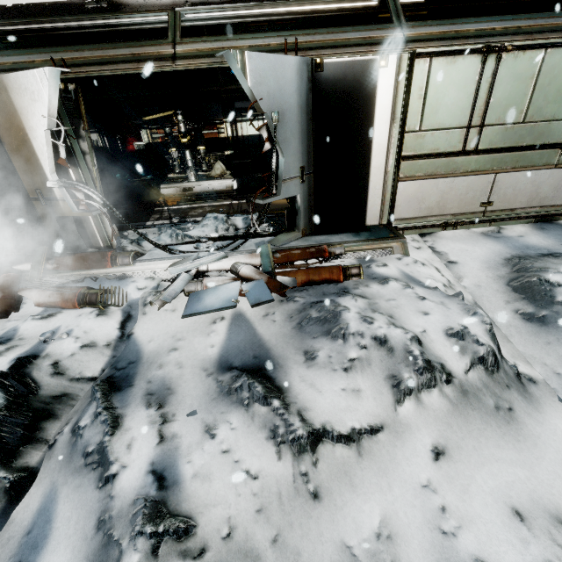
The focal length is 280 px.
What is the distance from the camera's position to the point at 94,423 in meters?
2.47

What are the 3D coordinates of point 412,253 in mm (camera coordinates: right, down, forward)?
(2347, -494, 5023)

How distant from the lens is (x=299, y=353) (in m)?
3.04

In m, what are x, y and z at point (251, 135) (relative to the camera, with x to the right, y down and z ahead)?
(-1.26, -6.21, 12.00)

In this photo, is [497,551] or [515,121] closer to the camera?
[497,551]

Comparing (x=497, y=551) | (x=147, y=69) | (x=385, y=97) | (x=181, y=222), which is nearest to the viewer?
(x=497, y=551)

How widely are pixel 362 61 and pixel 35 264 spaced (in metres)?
6.21

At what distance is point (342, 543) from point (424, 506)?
67 centimetres

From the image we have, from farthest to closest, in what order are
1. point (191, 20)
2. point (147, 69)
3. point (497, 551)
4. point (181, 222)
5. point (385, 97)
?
point (181, 222), point (191, 20), point (385, 97), point (147, 69), point (497, 551)

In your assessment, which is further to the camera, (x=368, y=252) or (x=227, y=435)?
(x=368, y=252)

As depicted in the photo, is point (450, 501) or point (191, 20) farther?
point (191, 20)

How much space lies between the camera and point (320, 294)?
151 inches

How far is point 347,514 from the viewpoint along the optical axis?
207cm

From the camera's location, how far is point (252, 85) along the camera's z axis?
3.62 metres

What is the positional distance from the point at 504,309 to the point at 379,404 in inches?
108

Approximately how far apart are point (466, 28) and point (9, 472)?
800 centimetres

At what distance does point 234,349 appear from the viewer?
133 inches

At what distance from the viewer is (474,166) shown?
502 centimetres

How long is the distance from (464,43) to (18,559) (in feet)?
25.4

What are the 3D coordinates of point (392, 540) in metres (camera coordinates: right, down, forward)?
(0.79, 1.83, 1.98)

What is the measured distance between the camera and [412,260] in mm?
4617

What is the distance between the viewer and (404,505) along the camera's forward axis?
6.92 ft

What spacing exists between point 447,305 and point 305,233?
2.81 metres
